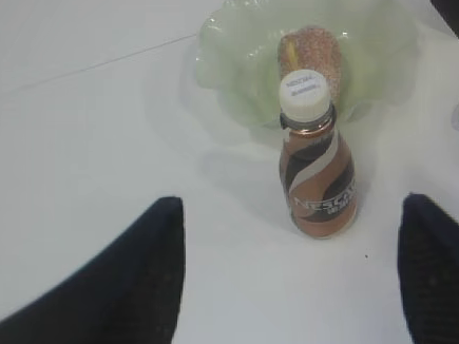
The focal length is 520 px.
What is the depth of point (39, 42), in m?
0.640
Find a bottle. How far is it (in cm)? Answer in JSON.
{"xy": [317, 163], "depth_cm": 35.1}
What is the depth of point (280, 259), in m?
0.420
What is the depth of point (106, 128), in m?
0.537
